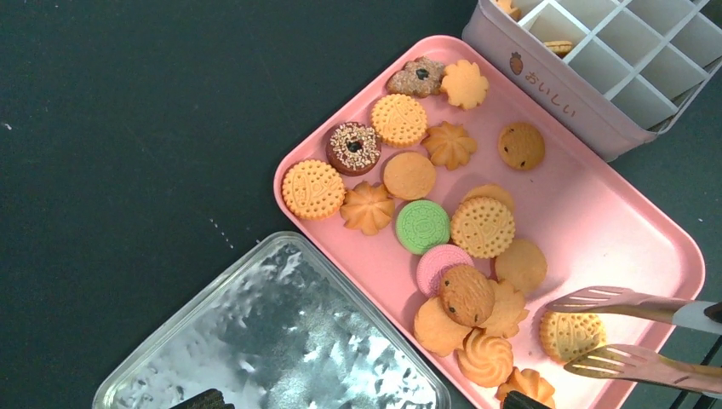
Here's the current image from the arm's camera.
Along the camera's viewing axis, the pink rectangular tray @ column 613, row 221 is 12 in out.
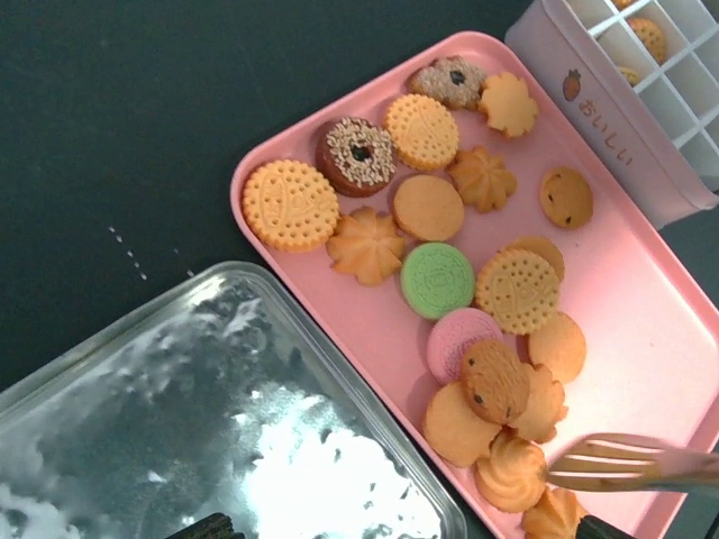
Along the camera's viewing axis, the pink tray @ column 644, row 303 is 12 in out.
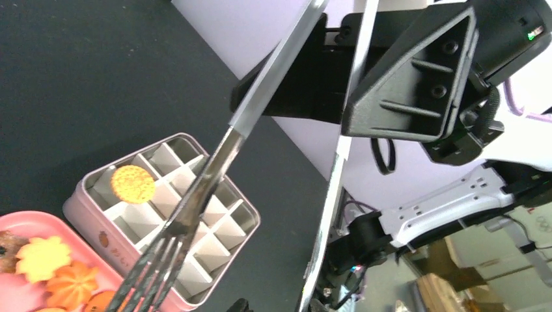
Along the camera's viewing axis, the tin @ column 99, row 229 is 11 in out.
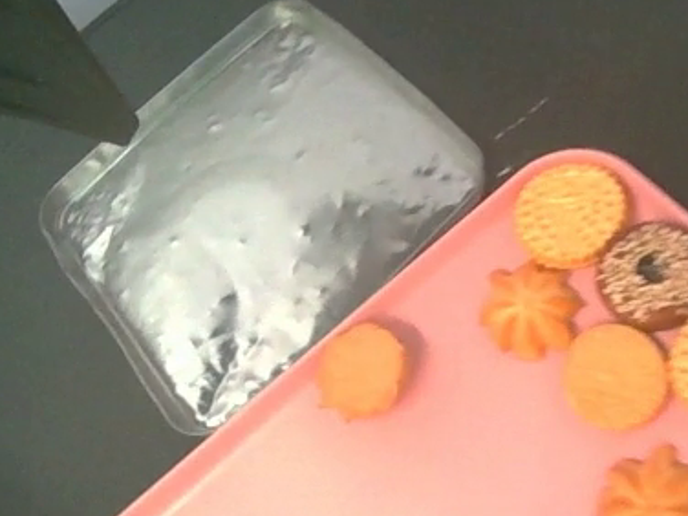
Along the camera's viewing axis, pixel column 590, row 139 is 14 in out.
